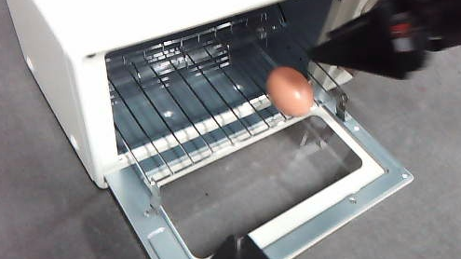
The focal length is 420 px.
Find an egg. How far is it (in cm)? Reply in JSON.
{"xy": [290, 90], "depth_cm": 45.6}
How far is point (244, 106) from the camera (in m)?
0.484
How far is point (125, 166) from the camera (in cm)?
42.0
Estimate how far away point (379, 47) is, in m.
0.358
